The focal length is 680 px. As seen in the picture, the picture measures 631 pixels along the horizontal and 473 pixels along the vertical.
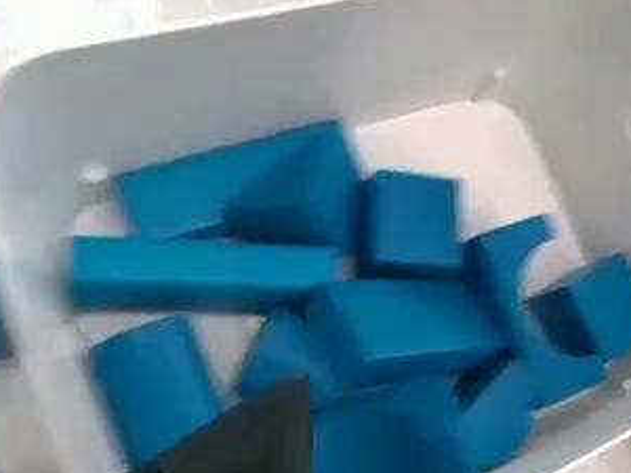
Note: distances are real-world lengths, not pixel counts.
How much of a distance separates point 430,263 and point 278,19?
0.279 feet

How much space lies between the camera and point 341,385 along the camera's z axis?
7.82 inches

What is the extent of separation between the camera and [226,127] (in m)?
0.221

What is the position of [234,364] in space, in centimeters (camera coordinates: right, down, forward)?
(-2.5, 4.2, 22.4)

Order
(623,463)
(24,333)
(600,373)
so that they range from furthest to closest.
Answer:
(623,463) → (600,373) → (24,333)

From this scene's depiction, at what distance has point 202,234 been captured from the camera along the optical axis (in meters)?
0.219

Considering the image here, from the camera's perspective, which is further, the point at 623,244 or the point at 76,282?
the point at 623,244

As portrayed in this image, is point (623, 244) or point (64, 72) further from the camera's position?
point (623, 244)

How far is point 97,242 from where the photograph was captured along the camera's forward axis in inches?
7.91

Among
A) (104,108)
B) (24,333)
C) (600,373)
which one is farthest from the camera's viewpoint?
(600,373)

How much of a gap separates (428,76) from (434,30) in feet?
0.085

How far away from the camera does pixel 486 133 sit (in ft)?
0.885

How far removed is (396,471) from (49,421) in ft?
0.343

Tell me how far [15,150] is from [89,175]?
0.108 feet

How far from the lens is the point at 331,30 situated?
0.666 feet

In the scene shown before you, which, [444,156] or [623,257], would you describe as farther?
[444,156]

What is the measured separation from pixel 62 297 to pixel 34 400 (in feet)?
0.106

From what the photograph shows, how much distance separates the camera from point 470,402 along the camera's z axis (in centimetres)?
20.4

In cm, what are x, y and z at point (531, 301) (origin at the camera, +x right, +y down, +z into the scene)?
(7.8, 2.3, 24.0)

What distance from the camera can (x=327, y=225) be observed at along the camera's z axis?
0.698ft

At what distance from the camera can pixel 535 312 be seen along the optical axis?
0.239 metres

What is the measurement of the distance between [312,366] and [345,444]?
0.080ft

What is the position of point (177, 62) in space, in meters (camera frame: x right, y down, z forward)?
(-0.034, -0.045, 0.186)
